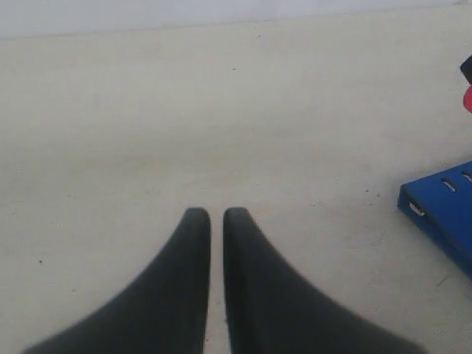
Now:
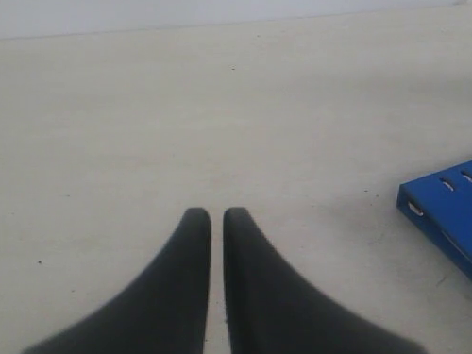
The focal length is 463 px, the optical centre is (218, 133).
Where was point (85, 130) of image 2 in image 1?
[86, 130]
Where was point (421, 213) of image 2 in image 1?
[422, 213]
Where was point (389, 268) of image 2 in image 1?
[390, 268]
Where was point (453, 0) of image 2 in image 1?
[454, 0]
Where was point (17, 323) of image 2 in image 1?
[18, 322]
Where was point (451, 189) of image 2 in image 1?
[453, 189]
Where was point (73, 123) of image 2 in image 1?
[73, 122]
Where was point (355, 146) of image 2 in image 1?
[356, 146]
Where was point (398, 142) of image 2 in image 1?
[399, 142]
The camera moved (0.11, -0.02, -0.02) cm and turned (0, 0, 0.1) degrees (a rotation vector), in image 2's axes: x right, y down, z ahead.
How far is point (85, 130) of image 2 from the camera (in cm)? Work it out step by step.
Match in image 1: (86, 130)
Lens distortion: small
Without the rotation = (86, 130) rotated by (0, 0, -0.1) degrees = (86, 130)
Shift in x = 86 − 85 = 1 px, too small to triangulate
Estimated depth ≈ 45.9 cm
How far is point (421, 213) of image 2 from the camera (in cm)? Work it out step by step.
Match in image 1: (422, 213)
Lens distortion: small
Without the rotation = (422, 213) rotated by (0, 0, -0.1) degrees = (422, 213)
Shift in x = 422 − 421 = 1 px, too small to triangulate
Estimated depth ≈ 31.9 cm
